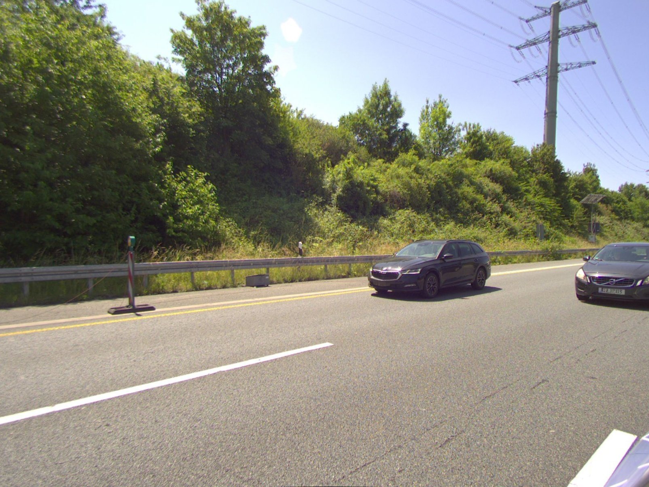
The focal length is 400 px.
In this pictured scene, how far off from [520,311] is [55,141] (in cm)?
1374

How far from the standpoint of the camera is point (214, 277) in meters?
12.9

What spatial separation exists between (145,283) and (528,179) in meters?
46.0

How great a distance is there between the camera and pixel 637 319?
292 inches

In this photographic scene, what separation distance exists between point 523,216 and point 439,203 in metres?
11.2

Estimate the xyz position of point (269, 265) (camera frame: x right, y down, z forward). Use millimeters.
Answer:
(-1867, 704, 13764)

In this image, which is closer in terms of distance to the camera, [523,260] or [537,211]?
[523,260]

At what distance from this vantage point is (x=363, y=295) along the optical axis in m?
10.5

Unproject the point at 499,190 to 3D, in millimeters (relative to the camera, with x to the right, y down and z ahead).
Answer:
(16494, -4828, 37624)

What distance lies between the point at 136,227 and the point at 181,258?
2.79m

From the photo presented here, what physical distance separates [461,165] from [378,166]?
16.0 meters

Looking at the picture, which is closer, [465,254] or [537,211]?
[465,254]

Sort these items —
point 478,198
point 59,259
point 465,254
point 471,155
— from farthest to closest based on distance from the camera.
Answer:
point 471,155
point 478,198
point 59,259
point 465,254

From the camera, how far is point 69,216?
11.7m

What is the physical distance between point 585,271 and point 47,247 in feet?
49.4

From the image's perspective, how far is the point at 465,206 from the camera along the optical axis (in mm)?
32177

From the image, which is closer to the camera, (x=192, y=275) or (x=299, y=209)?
(x=192, y=275)

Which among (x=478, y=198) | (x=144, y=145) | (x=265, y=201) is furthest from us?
(x=478, y=198)

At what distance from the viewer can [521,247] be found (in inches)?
1135

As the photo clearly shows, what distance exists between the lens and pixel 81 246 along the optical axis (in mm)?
12299

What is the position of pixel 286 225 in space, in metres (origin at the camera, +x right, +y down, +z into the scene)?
(-1.79, -0.80, 19.16)

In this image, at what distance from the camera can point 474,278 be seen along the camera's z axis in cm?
1164

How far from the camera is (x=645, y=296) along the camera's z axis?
8.69 metres
